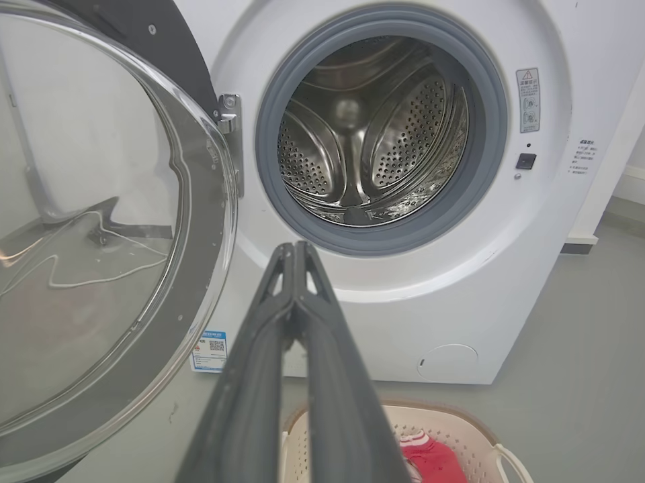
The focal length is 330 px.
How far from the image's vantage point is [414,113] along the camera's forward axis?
794 millimetres

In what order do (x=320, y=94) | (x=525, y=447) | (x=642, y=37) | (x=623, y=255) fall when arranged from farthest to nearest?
1. (x=623, y=255)
2. (x=320, y=94)
3. (x=525, y=447)
4. (x=642, y=37)

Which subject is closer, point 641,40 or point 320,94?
point 641,40

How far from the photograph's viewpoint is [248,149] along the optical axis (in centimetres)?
44.9

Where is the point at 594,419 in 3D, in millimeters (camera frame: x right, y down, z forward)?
(539, 355, 672)

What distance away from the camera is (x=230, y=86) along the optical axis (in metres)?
0.41

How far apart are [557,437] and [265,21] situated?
33.38 inches

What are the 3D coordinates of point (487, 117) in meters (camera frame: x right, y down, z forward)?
(0.216, -0.164, 0.440)

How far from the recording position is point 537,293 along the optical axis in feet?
1.85

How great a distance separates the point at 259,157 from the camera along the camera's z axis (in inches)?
17.80

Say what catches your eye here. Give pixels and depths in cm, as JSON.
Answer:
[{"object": "door", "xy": [142, 39], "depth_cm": 25.5}]

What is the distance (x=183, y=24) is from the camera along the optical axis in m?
0.29

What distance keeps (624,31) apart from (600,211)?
1.00 m

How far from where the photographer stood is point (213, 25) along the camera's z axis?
1.178 ft

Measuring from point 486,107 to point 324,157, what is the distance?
451mm

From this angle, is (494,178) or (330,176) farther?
(330,176)

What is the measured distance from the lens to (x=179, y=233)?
326 millimetres

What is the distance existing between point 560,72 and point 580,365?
0.70 meters
